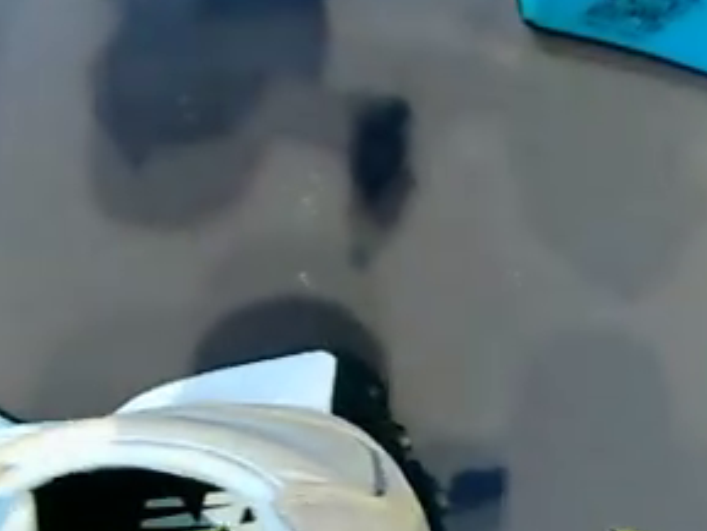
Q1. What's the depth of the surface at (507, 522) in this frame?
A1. Roughly 18.0 centimeters

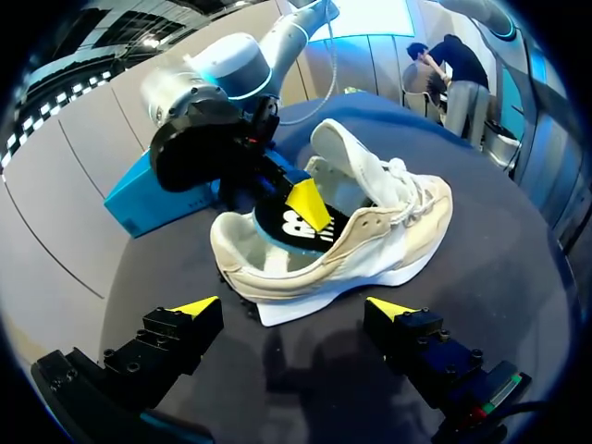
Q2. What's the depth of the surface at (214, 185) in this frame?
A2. Roughly 36.8 centimeters

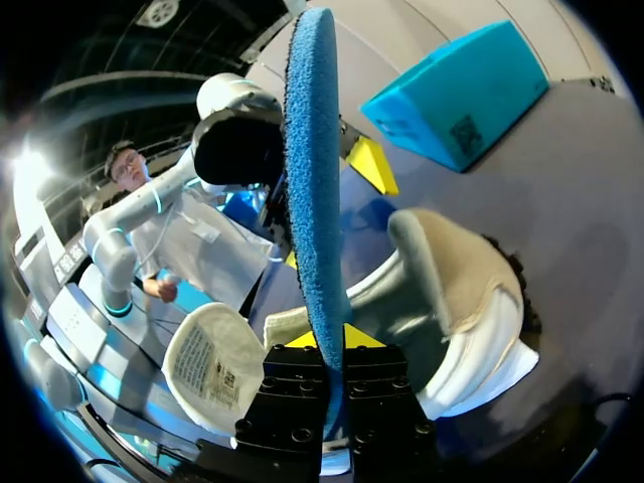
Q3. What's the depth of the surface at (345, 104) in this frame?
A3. Roughly 141.7 centimeters

